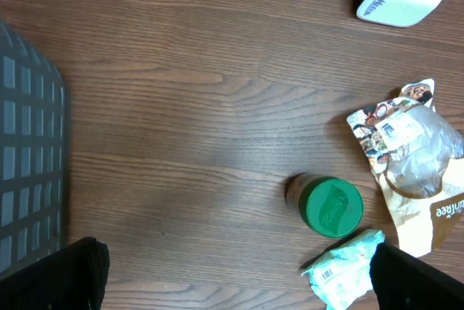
Image vertical correction to aim the jaws at the dark grid basket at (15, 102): up
fingertips → the packet at (424, 167) (inches): 14.1
left/right shift for the dark grid basket (inches; count left as positive): +7.0
the dark grid basket forward offset from the jaw tips along the approach axis (inches): 5.8
